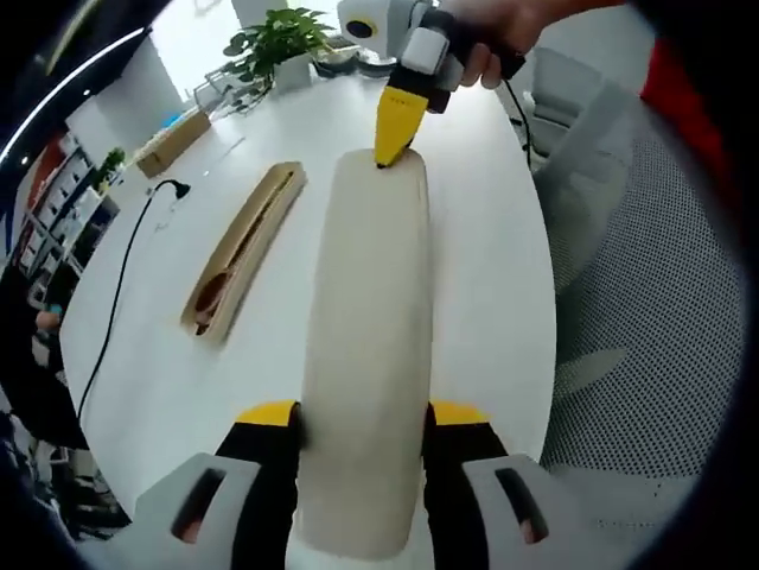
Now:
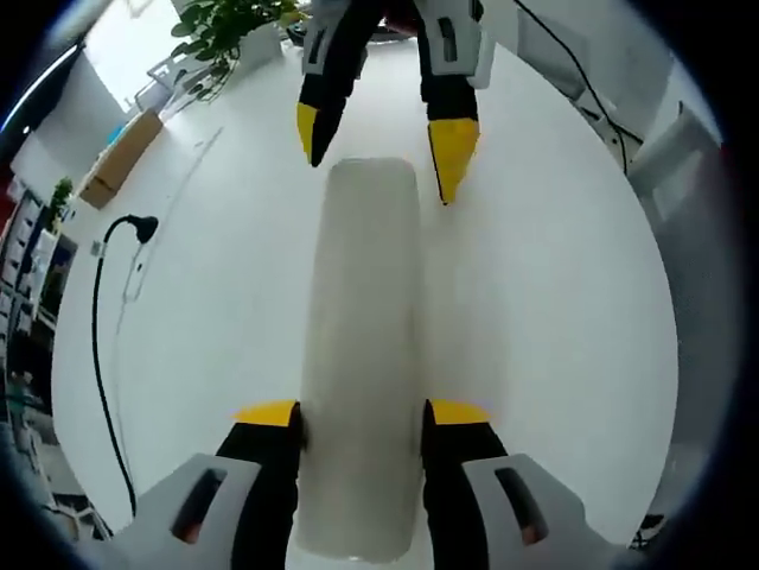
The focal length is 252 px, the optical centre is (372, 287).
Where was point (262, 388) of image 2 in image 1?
[205, 258]
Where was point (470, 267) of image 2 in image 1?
[314, 207]
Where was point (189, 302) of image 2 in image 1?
[192, 225]
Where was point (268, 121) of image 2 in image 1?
[269, 136]
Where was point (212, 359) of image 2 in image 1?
[191, 248]
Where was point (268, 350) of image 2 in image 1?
[215, 241]
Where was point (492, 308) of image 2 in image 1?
[314, 224]
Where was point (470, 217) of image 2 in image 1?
[330, 185]
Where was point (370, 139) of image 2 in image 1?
[309, 149]
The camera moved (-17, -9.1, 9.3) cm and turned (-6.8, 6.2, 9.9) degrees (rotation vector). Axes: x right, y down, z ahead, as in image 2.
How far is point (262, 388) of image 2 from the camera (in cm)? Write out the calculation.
In image 1: (205, 258)
Lens distortion: too large to triangulate
Depth: about 14.0 cm
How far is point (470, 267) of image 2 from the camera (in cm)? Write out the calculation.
In image 1: (314, 207)
Lens distortion: small
Without the rotation = (314, 207) rotated by (6.8, -6.2, -9.9) degrees = (264, 184)
Disparity in x = 264 - 470 = -206 px
Pixels from centre = 264 - 372 = -108 px
Depth = (focal length * move right - pixels from centre * move ahead) / disparity = (252 * (-17) - (-108) * 9.3) / (-206) = (-4284 - (-1004.4)) / (-206) = -3279.6 / (-206) = 15.9 cm
